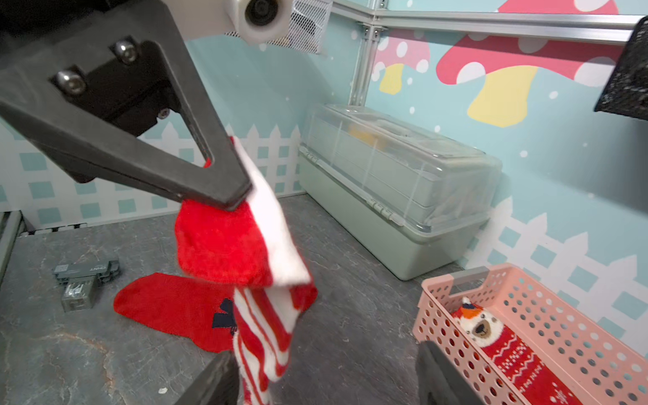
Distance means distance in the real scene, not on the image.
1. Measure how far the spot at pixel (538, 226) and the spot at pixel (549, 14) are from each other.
32.6 cm
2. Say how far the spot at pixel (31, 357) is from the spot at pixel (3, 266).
17.5 cm
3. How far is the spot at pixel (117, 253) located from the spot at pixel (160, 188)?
44.2 cm
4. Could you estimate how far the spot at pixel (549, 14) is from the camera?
45.7 cm
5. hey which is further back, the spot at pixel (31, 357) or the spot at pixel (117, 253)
The spot at pixel (117, 253)
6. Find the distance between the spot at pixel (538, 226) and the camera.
52.0 cm
